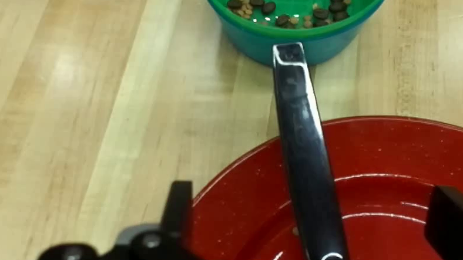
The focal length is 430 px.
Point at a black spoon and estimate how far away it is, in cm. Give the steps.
Location: (307, 156)
Endpoints: (286, 174), (330, 166)
Size in the image = sqrt((330 - 286)**2 + (174 - 166)**2) = 45 px
True size ~ 1.9 cm
Depth = focal length * true size / size in the image = 430 * 1.9 / 45 = 18.2 cm
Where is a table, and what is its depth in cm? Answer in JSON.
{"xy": [62, 116], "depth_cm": 29.7}
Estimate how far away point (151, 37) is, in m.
0.316
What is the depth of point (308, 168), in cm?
18.5
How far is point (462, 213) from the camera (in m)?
0.137
